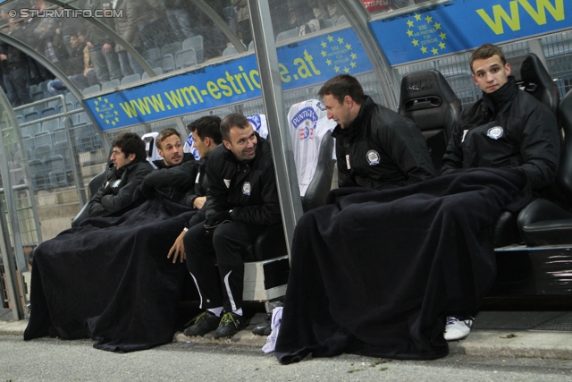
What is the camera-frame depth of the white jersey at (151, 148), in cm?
1555.5
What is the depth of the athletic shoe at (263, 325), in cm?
1003.9
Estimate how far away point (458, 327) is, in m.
7.863
